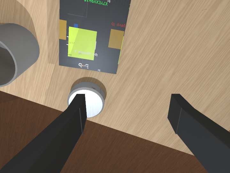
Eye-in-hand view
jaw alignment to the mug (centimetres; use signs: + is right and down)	(-16.7, -0.3)
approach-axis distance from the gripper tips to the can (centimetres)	21.4
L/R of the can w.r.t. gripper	left
